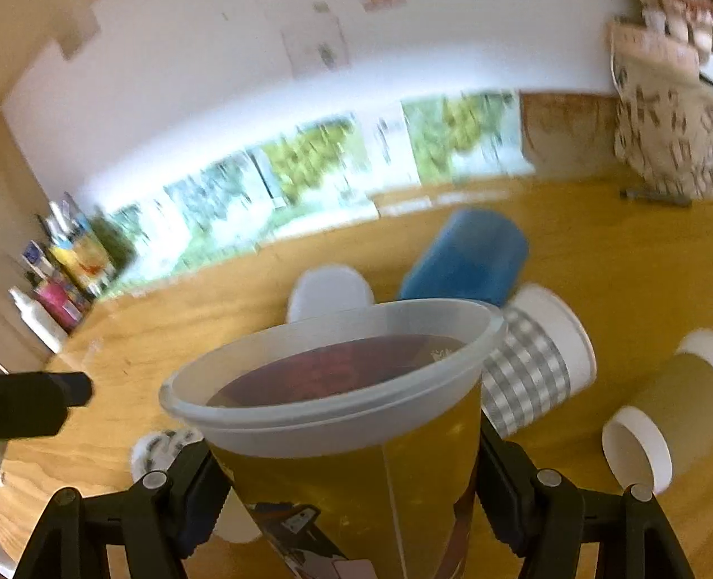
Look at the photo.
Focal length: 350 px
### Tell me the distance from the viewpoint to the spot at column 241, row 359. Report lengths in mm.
Looks like 108 millimetres.

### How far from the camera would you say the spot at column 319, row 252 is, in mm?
It's roughly 368 millimetres from the lens.

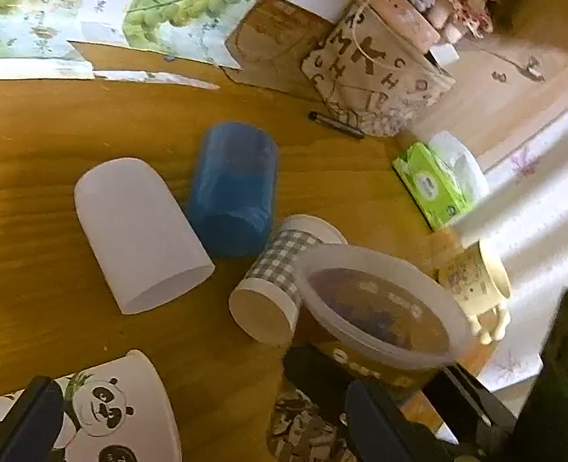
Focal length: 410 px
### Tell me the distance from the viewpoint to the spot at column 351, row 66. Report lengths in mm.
Looks like 571 millimetres.

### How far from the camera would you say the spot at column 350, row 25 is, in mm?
It's roughly 557 millimetres from the lens.

